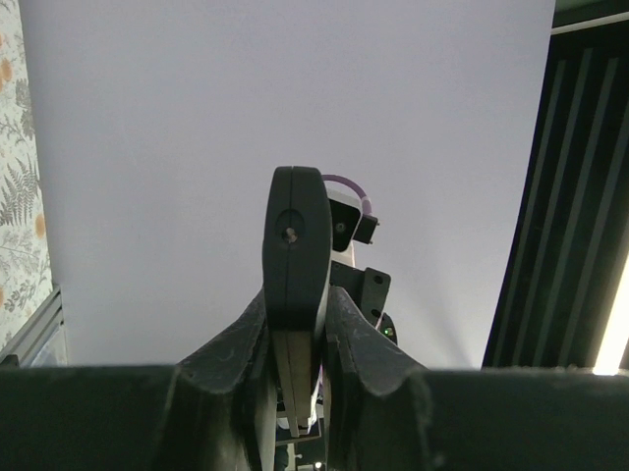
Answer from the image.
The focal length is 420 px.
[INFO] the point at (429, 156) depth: 857 mm
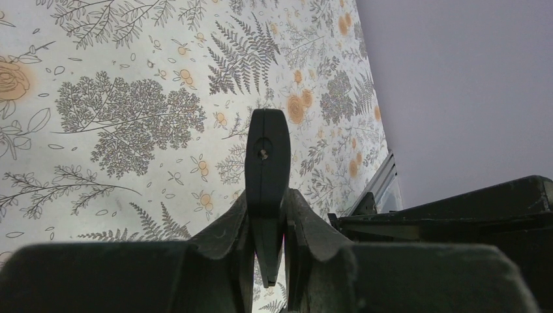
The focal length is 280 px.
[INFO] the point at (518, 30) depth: 547 mm
